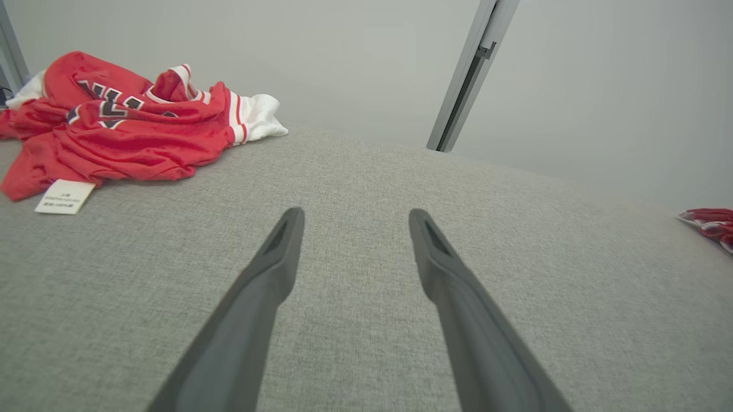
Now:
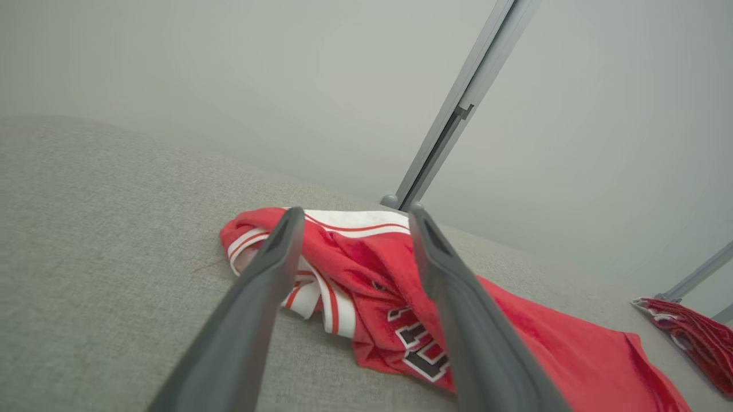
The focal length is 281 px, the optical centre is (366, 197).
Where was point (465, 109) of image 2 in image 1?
[487, 47]
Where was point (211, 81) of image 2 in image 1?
[244, 59]
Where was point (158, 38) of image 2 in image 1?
[196, 27]
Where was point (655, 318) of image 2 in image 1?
[702, 227]
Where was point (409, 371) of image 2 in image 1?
hidden
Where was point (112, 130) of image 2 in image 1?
hidden
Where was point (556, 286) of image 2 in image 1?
[589, 199]
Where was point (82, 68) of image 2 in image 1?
[137, 65]
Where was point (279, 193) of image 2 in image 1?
[314, 134]
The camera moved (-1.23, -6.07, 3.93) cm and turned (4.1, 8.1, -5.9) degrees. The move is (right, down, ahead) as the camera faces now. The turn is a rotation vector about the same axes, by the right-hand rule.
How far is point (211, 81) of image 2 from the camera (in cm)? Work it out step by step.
Same point in image 1: (244, 59)
Lens distortion: small
Without the rotation = (244, 59) rotated by (-4.1, -8.1, 5.9) degrees = (214, 60)
Shift in y = 60 − 81 = -21 px
Pixels from centre = 60 − 197 = -137 px
Depth = (focal length × move down − pixels from centre × move ahead) ÷ shift = (281 × (-6.07) − (-137) × 3.93) ÷ (-21) = (-1705.67 − (-538.41)) ÷ (-21) = -1167.26 ÷ (-21) = 55.6 cm
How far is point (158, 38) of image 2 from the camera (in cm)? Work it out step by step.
Same point in image 1: (196, 27)
Lens distortion: too large to triangulate
Estimated depth ≈ 50.6 cm
